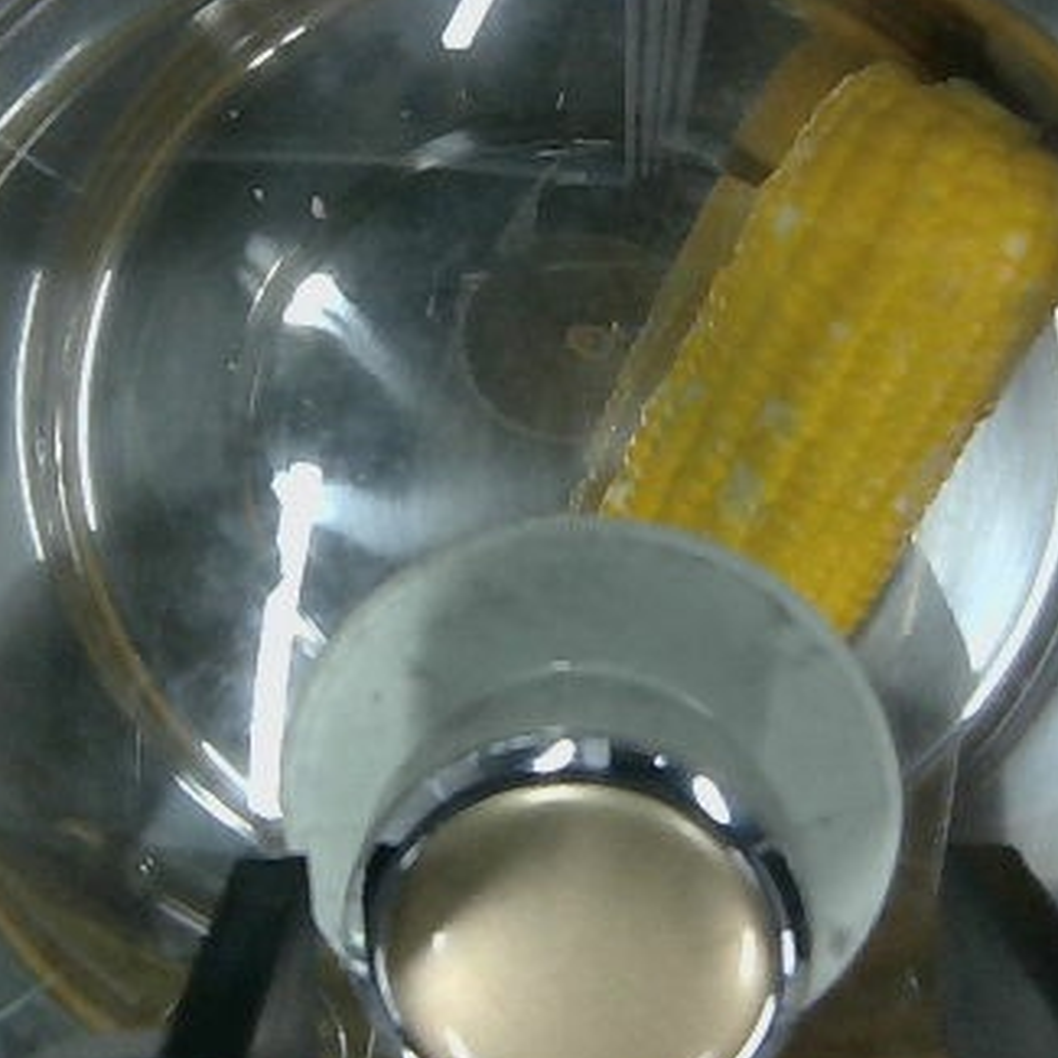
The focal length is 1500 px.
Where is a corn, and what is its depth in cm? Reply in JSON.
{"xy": [906, 252], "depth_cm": 22.7}
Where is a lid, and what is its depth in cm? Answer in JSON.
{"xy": [213, 275], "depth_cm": 27.9}
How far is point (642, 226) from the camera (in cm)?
28.8
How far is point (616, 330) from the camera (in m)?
0.29
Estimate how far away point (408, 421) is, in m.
0.30
